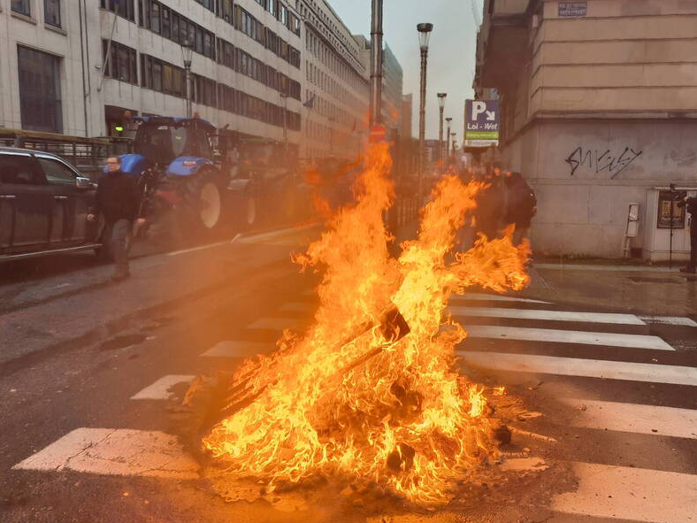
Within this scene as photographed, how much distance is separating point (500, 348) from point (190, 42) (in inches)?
1561

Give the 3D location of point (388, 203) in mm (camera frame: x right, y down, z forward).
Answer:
(633, -913, 8974)

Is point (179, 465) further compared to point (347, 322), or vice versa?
point (347, 322)

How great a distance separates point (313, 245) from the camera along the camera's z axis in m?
13.0

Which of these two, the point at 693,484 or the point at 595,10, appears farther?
the point at 595,10

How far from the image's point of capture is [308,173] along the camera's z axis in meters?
23.9

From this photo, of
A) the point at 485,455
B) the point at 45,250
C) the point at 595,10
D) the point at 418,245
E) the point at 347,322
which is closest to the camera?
the point at 485,455

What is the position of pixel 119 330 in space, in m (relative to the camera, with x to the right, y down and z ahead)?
(-2.61, 0.79, 6.79)

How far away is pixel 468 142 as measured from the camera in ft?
60.2

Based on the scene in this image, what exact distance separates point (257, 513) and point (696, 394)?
12.5ft

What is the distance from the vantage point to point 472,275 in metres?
9.46

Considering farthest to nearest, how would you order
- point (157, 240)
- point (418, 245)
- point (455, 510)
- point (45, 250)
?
point (157, 240) > point (45, 250) > point (418, 245) > point (455, 510)

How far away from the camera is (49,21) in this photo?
2728 centimetres

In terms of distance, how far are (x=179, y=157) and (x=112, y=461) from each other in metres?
12.4

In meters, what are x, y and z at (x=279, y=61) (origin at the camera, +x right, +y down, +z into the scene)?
(-7.37, -21.35, 61.66)

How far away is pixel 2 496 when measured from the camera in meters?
3.31

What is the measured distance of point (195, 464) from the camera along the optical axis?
3.64 m

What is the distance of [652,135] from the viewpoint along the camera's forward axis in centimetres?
1256

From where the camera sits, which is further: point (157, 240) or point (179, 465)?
point (157, 240)

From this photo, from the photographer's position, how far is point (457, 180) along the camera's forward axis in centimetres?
1165

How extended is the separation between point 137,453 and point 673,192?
11.8m

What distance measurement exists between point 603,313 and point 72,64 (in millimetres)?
28594

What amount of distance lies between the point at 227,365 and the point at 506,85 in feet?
72.2
